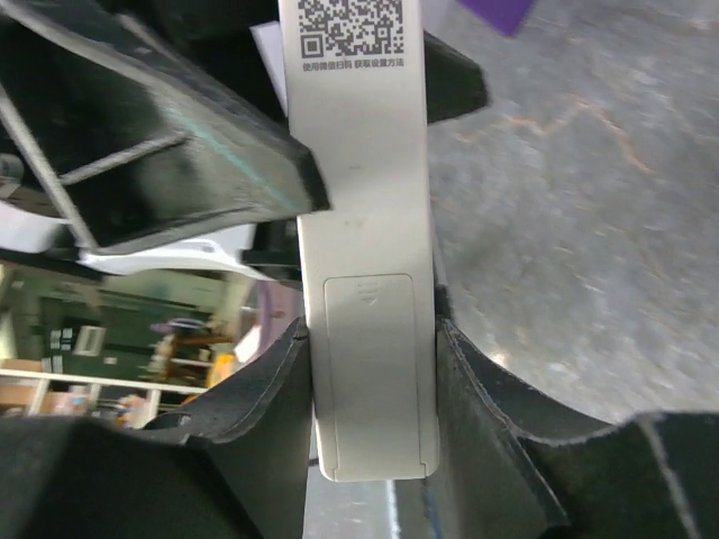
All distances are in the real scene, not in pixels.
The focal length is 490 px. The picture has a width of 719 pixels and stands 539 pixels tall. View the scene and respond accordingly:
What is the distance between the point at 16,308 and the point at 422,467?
4669mm

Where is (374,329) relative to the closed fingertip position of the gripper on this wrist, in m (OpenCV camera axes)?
(-0.001, -0.001, -0.019)

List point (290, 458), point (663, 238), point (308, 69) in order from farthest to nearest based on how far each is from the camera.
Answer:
point (663, 238) > point (308, 69) > point (290, 458)

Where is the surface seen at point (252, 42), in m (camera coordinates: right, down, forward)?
(-0.040, -0.085, 0.183)

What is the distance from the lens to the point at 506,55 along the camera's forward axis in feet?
1.298

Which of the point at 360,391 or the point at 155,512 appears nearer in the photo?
the point at 155,512

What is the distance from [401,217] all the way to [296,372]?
0.048 meters

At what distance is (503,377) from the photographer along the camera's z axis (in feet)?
0.305

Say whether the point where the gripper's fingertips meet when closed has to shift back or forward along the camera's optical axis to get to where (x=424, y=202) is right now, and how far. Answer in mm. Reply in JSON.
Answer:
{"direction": "back", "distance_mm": 26}

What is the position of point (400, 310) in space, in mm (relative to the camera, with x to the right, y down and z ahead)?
(11, 11, 129)

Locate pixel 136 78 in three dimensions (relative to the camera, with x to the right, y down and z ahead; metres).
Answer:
(-0.049, -0.042, 0.109)

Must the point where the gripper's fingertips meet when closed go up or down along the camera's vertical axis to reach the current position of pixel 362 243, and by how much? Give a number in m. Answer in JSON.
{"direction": "up", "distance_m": 0.024}

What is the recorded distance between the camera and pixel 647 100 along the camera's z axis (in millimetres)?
258

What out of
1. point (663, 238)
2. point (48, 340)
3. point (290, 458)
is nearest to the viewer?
point (290, 458)

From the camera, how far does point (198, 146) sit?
114mm

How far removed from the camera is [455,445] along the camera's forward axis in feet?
0.316

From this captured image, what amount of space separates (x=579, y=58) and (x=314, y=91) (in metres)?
0.268

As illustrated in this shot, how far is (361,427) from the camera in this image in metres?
0.135

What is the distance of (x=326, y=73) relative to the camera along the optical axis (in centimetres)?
11.9

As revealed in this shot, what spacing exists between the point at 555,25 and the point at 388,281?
312 mm

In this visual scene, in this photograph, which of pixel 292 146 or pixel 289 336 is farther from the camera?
pixel 289 336

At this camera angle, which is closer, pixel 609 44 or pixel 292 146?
pixel 292 146

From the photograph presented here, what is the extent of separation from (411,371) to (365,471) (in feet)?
0.107

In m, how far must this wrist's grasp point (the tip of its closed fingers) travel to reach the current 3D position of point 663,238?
0.171

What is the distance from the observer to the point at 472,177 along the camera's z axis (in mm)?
405

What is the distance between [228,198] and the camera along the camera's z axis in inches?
4.65

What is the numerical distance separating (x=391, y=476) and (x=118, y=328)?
178.86 inches
